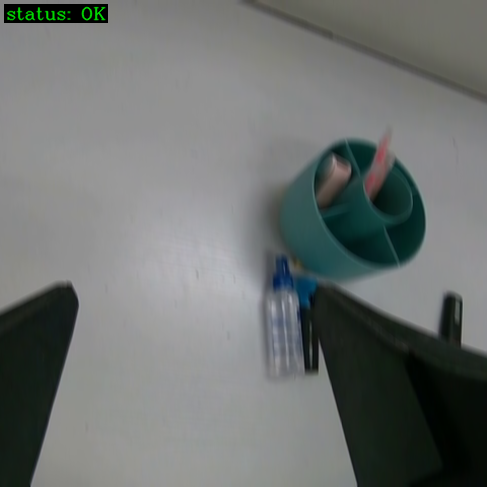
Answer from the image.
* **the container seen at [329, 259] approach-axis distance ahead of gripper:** 17.0 cm.
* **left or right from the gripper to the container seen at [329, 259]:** Right.
